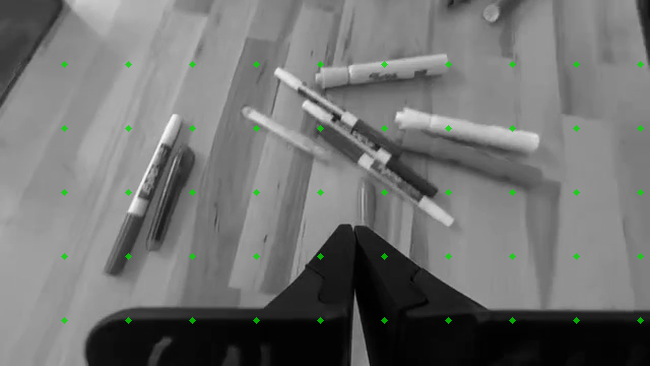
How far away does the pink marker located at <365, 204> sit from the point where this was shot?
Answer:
About 26.2 cm
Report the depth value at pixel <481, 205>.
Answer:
About 27.2 cm
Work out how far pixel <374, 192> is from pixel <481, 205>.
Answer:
About 9.1 cm
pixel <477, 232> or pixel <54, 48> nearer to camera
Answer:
Pixel <477, 232>
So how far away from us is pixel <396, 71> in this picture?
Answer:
About 29.8 cm
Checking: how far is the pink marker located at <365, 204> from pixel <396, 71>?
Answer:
About 12.8 cm
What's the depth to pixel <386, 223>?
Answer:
About 26.4 cm
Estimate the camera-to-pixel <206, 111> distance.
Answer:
About 29.1 cm
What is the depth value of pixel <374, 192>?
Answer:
About 26.8 cm
